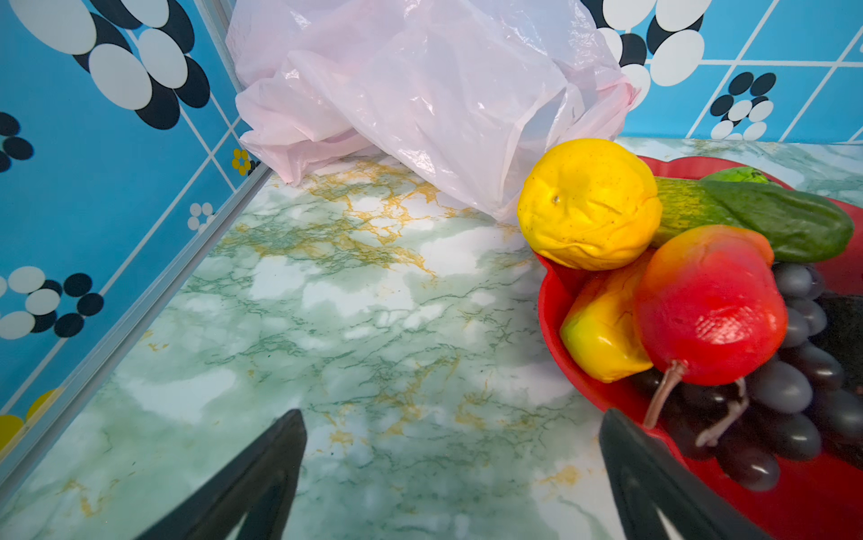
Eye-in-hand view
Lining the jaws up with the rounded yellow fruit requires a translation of 7 centimeters right and 4 centimeters up.
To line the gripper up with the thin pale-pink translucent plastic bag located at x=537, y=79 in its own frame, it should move 6 centimeters right and 9 centimeters up.
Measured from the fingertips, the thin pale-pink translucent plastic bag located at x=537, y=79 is 21 centimeters away.
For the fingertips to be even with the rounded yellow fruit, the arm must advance 9 centimeters.
